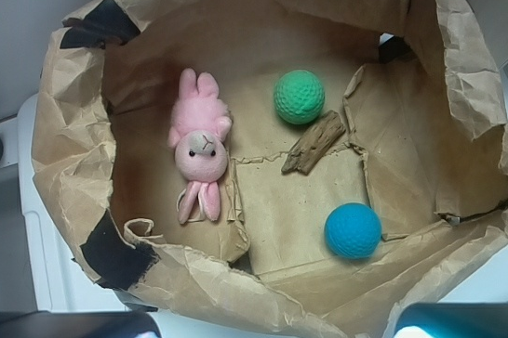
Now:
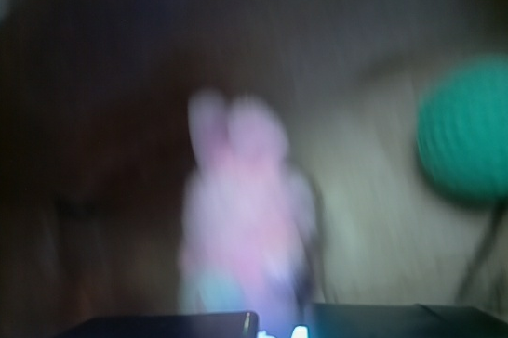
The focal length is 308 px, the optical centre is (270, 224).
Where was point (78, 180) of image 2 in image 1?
[118, 92]
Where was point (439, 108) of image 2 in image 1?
[280, 83]
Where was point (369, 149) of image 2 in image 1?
[257, 101]
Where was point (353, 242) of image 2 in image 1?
[246, 140]
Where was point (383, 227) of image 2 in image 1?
[259, 134]
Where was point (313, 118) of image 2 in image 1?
[233, 83]
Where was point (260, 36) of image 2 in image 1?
[213, 42]
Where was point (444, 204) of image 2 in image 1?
[286, 127]
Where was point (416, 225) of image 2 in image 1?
[273, 135]
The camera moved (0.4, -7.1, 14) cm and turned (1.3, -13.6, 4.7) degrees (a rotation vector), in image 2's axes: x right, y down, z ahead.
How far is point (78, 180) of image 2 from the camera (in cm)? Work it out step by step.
In image 1: (118, 92)
Lens distortion: too large to triangulate
Depth ≈ 11.0 cm
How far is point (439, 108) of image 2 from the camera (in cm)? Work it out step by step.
In image 1: (280, 83)
Lens distortion: too large to triangulate
Depth ≈ 8.6 cm
